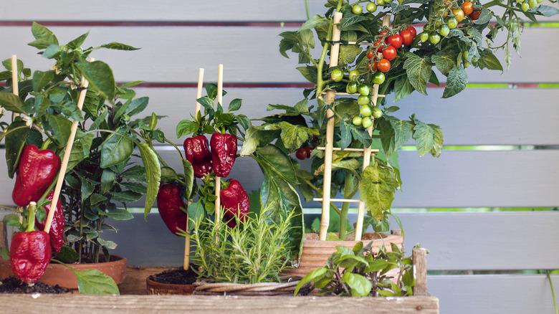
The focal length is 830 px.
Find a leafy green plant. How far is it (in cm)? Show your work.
Position in the image: (363, 273)
Edges: (299, 282), (412, 270)
Span in the image = √((412 − 299)² + (282 − 270)²) = 114 px
Physical span ≈ 16.5 cm
Distance from the camera = focal length × physical span ÷ span in the image = 830 × 16.5 ÷ 114 = 120.1 cm
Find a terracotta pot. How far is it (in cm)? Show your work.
Position in the image: (327, 248)
Edges: (284, 272), (400, 235)
Span in the image = √((400 − 284)² + (272 − 235)²) = 122 px
Physical span ≈ 19.9 cm
Distance from the camera = focal length × physical span ÷ span in the image = 830 × 19.9 ÷ 122 = 135.4 cm
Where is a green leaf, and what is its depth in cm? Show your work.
Position in the image: (150, 175)
Edges: (147, 144), (147, 216)
Span in the image = 216 − 144 = 72 px
Physical span ≈ 11.2 cm
Distance from the camera = focal length × physical span ÷ span in the image = 830 × 11.2 ÷ 72 = 129.1 cm
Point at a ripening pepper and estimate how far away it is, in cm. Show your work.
Position in the image: (30, 251)
Edges: (28, 284), (34, 202)
Span in the image = √((34 − 28)² + (284 − 202)²) = 82 px
Physical span ≈ 12.0 cm
Distance from the camera = focal length × physical span ÷ span in the image = 830 × 12.0 ÷ 82 = 121.5 cm
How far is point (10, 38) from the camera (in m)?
1.626
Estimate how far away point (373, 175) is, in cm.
137.6
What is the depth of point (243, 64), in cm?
164.5
